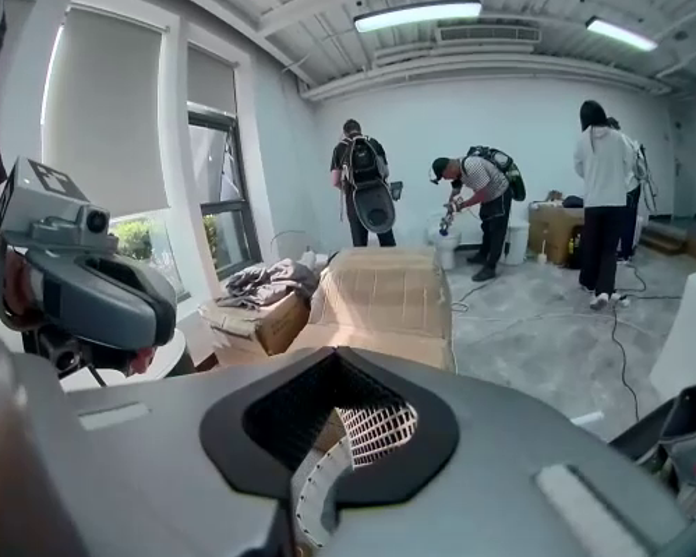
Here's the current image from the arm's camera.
Pixel (527, 251) appears at a camera distance of 2.25 metres.
A straight line from pixel (173, 272) to pixel (527, 251) would be 3.77 metres long.
Pixel (265, 200) has a depth from the camera of 1.79 metres.
Seen from the camera, pixel (173, 272) lies at a depth of 1.32 metres.
Pixel (497, 207) sits 1.67 metres from the camera.
The camera sees pixel (166, 254) at a depth of 1.26 metres.
